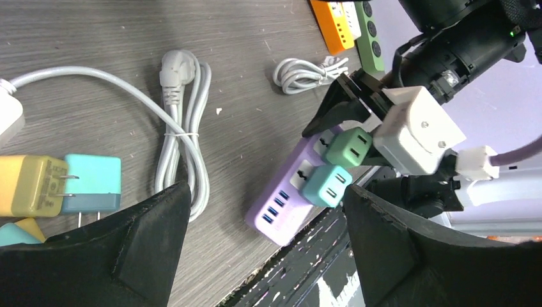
With fake shallow focus locked on the nearest part of the scene, which of the yellow USB adapter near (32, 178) or the plug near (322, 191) would look crisper?
=> The yellow USB adapter.
After releasing the plug, which way in the camera image should the wrist move to get to the yellow USB adapter, right or left?
=> Left.
Is this statement false or true: the plug is not to the right of the yellow USB adapter?
=> False.
